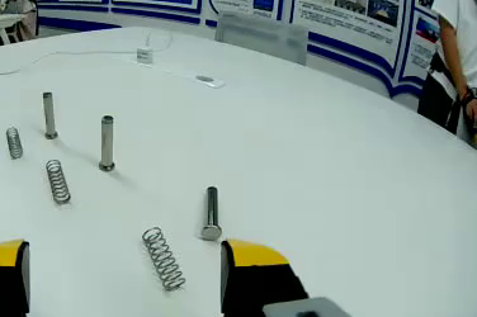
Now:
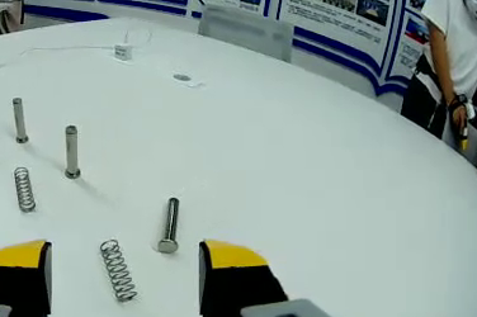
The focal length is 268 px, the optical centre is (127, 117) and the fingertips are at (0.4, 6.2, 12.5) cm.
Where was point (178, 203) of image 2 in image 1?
[217, 192]
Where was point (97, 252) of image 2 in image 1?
[139, 241]
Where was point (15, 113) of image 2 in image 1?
[45, 108]
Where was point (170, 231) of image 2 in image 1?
[212, 218]
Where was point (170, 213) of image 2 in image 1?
[210, 201]
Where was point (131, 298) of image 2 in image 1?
[178, 286]
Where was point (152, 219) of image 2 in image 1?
[192, 209]
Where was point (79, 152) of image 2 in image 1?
[113, 144]
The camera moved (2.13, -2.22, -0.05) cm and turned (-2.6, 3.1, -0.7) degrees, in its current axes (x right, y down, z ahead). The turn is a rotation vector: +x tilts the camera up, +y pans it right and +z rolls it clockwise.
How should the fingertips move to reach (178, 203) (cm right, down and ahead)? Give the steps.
Same point in image 1: (217, 192)
Lens distortion: small
Corrected for the turn = (217, 192) rotated by (2.6, -3.1, 0.7) degrees = (199, 179)
Parallax in y = 179 - 203 = -24 px
Pixels from centre = 179 - 117 = 62 px
Depth = (focal length * move down - pixels from centre * move ahead) / parallax = (268 * (-2.22) - 62 * (-0.05)) / (-24) = (-594.96 - (-3.1)) / (-24) = -591.86 / (-24) = 24.7 cm
Right of the camera: about 5.0 cm
Down from the camera: about 8.3 cm
Offset = (right, down, depth) - fingertips = (5.0, 8.3, 24.7) - (0.4, 6.2, 12.5) = (4.6, 2.1, 12.2) cm
Between the fingers? no
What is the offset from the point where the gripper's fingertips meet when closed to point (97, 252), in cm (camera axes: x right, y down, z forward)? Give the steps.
Same point in image 1: (139, 241)
Lens distortion: too large to triangulate
Depth: about 19.9 cm
Right of the camera: about -2.5 cm
Down from the camera: about 11.1 cm
Offset = (right, down, depth) - fingertips = (-2.5, 11.1, 19.9) - (0.4, 6.2, 12.5) = (-2.9, 4.9, 7.4) cm
Between the fingers? no
